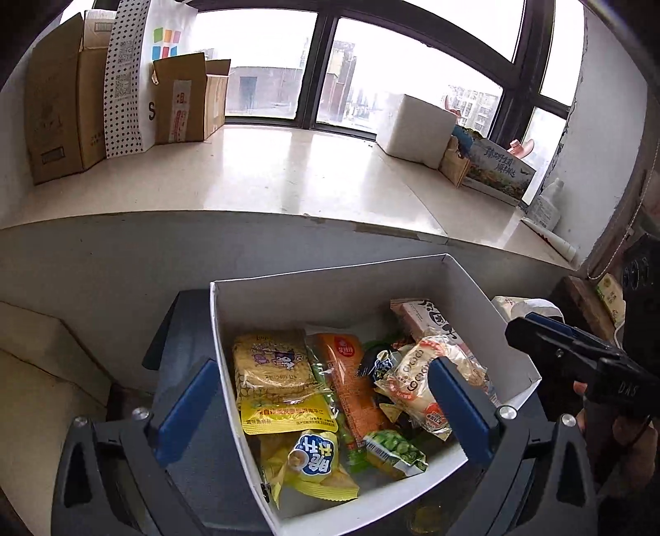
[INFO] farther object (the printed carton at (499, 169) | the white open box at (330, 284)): printed carton
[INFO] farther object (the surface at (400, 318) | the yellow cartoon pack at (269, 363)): surface at (400, 318)
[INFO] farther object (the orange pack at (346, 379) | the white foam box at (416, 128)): white foam box
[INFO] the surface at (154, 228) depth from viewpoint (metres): 0.26
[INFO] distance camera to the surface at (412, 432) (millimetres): 210
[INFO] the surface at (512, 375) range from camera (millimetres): 224
